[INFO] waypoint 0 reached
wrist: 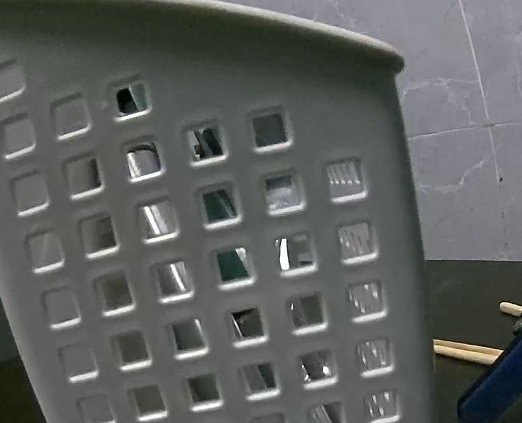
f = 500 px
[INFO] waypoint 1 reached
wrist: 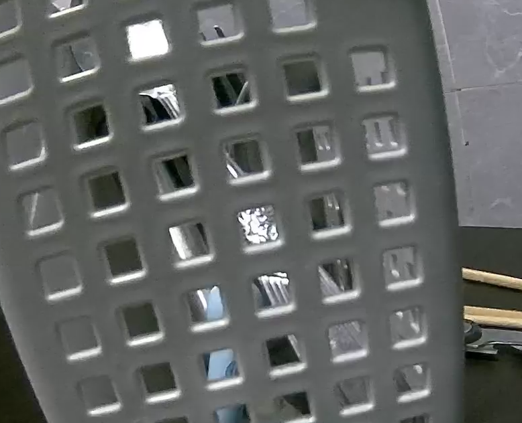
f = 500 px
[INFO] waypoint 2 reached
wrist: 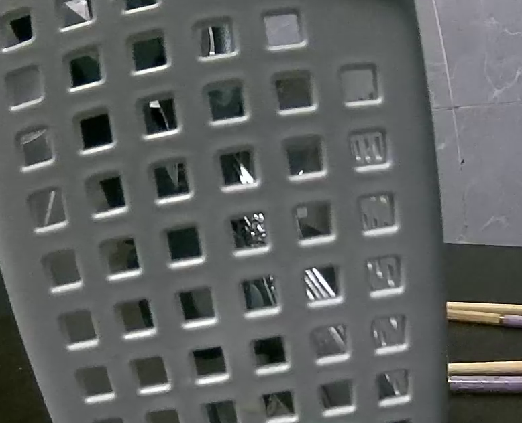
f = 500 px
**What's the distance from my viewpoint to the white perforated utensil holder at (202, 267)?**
Approximately 3.1 inches.

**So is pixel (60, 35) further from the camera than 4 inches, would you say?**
No.

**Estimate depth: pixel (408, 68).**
Approximately 3.2 inches.

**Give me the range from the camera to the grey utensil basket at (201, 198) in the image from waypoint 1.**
Approximately 3.0 inches.

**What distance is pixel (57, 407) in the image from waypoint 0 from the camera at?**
Approximately 3.2 inches.

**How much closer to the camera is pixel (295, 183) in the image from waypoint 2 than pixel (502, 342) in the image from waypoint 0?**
8.1 inches.

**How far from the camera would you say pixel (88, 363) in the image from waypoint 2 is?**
Approximately 3.1 inches.

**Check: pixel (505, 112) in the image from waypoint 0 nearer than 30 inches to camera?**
Yes.

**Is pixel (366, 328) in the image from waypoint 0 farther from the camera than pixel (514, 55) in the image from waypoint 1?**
No.

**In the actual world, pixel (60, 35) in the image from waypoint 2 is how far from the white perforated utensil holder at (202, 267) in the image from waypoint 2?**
Approximately 1.8 inches.

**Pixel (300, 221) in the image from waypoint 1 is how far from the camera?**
Approximately 3.0 inches.

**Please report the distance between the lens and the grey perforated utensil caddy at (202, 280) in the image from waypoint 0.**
Approximately 3.2 inches.

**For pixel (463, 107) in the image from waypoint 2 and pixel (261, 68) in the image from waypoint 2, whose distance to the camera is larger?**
Pixel (463, 107) in the image from waypoint 2.

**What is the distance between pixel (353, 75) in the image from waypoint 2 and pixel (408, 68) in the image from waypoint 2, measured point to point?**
Approximately 0.4 inches.

